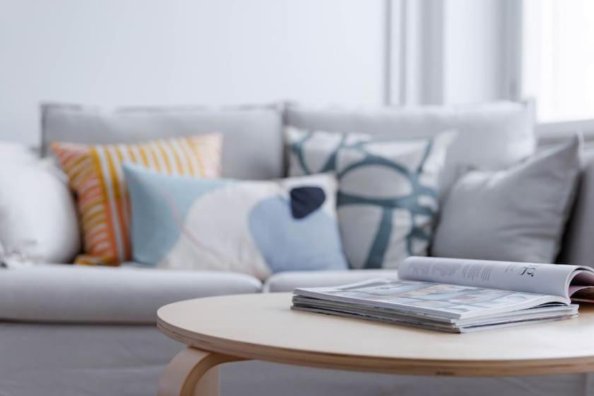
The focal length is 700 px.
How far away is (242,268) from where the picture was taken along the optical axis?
1753 mm

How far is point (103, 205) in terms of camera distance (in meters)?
1.89

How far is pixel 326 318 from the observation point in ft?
2.99

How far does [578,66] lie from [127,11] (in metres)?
1.72

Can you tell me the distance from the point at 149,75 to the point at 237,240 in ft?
3.75

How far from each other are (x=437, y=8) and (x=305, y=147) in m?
1.27

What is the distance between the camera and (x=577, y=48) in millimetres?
2648

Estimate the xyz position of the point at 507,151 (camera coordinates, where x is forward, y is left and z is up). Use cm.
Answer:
(206, -62, 14)

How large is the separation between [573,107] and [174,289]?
1819 millimetres

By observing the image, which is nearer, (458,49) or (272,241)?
(272,241)

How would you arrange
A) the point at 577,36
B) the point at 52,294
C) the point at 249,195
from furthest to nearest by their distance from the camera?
the point at 577,36
the point at 249,195
the point at 52,294

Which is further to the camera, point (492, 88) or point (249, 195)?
point (492, 88)

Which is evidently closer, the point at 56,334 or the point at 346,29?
the point at 56,334

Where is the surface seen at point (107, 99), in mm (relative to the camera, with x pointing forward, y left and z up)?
(2631, 710, 369)

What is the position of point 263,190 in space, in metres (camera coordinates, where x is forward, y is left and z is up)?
(1.86, 0.09, 0.02)

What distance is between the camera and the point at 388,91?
9.74ft

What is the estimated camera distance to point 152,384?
5.10ft

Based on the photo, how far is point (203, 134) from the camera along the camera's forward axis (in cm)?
212

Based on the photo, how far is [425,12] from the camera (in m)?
3.01

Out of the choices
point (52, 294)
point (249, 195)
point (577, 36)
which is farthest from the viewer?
point (577, 36)

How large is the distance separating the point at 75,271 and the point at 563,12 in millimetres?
2119

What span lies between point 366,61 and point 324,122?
902mm

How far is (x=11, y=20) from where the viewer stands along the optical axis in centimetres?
253
